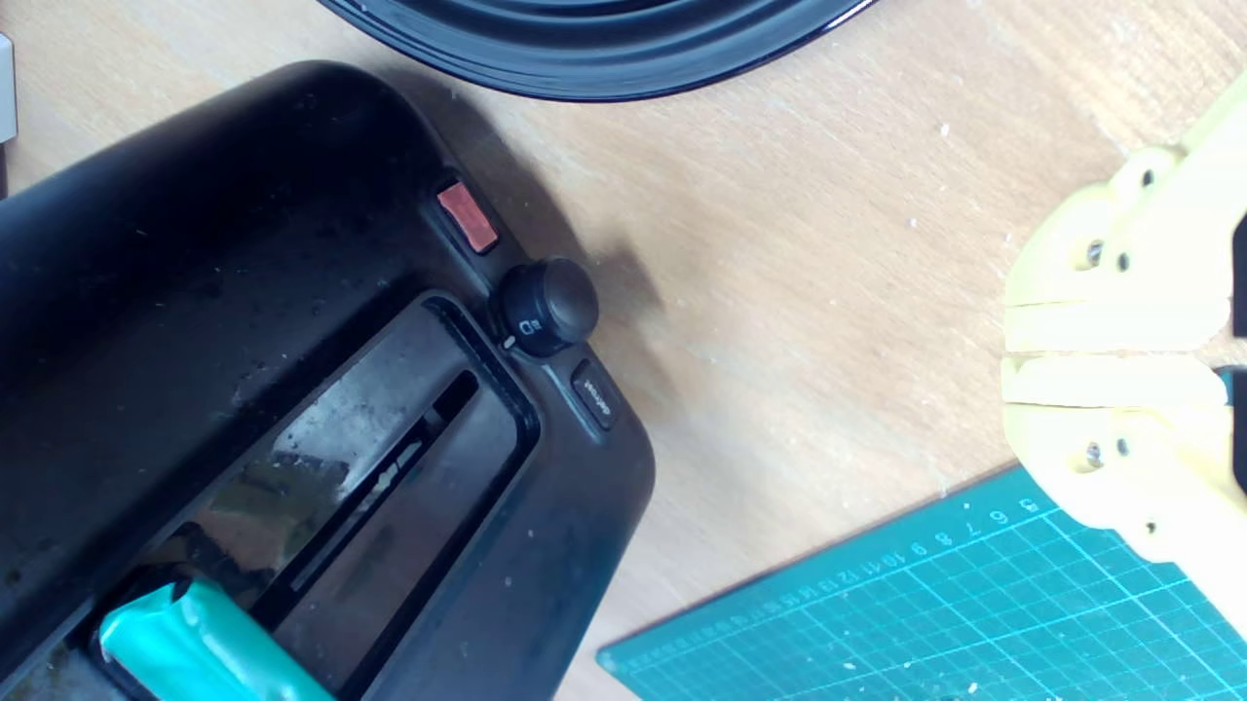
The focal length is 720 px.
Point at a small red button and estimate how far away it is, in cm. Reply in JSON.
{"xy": [456, 201], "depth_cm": 27.3}
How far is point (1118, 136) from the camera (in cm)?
22.1
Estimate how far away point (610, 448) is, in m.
0.311
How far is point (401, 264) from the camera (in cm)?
25.1
